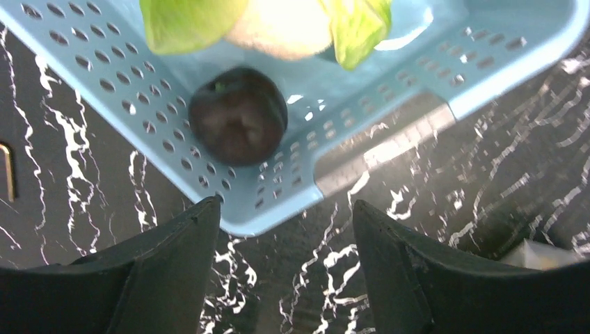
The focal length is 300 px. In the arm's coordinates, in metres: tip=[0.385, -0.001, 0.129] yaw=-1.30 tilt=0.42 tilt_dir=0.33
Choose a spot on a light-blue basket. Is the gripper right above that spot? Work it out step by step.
Light-blue basket: at (465, 48)
Going straight down, the gripper lands at: (289, 149)
Gap right in the picture ≈ 0.101 m
Gap up in the picture ≈ 0.069 m
Picture right, in the arm's axes = (cos(yaw), sin(yaw)) = (cos(-1.30), sin(-1.30)) = (0.267, -0.964)
Picture up, in the arm's axes = (-sin(yaw), cos(yaw)) = (0.964, 0.267)
Move = gap right * picture right + gap up * picture up = 0.101 * (0.267, -0.964) + 0.069 * (0.964, 0.267) = (0.093, -0.079) m
Target = tip + move = (0.385, -0.001) + (0.093, -0.079) = (0.478, -0.080) m
Distance to move = sqrt(0.093^2 + (-0.079)^2) = 0.122 m
Lined up (within 0.02 m)? 0.122 >= 0.02, so no
